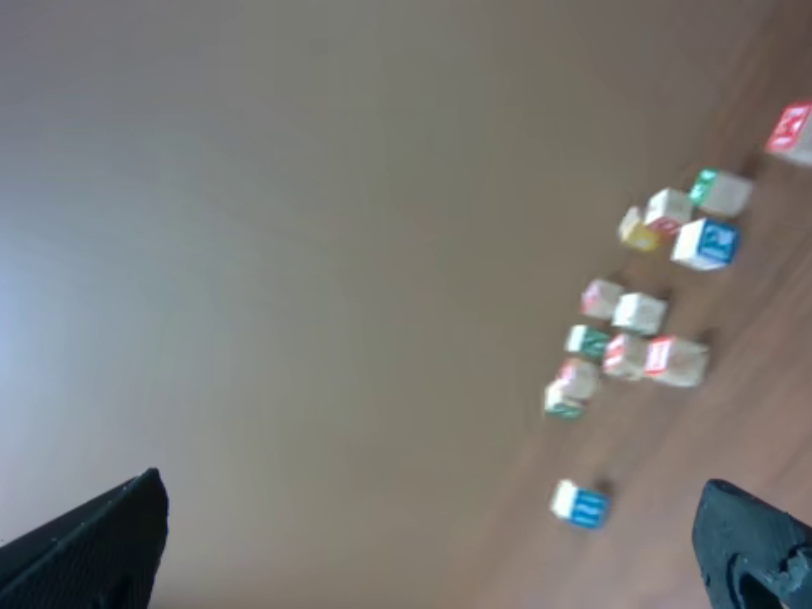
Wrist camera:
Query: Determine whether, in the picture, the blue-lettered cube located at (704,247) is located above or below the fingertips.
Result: Above.
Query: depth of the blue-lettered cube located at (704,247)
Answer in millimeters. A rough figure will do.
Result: 424 mm.
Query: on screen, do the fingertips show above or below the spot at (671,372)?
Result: Below.
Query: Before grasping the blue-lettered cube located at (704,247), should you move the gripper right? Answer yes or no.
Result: Yes.
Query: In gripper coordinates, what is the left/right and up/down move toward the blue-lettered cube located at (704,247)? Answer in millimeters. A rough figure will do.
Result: Right by 210 mm / down by 66 mm.
